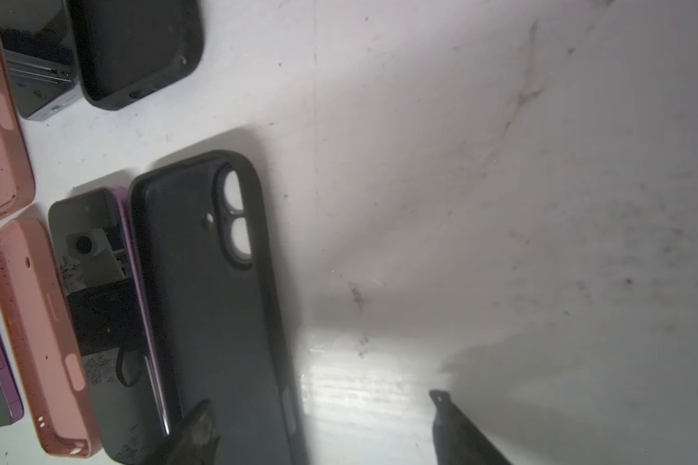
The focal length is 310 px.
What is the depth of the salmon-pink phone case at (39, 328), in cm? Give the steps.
Actual size ≈ 15.8 cm
Opposite edges: (10, 221), (74, 456)
Size in the image = sqrt((74 - 10)^2 + (456 - 221)^2) = 244 px
Depth = focal length * actual size / size in the image = 310 * 15.8 / 244 = 20.1 cm
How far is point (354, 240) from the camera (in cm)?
10.7
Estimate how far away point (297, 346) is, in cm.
12.4
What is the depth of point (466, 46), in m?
0.085
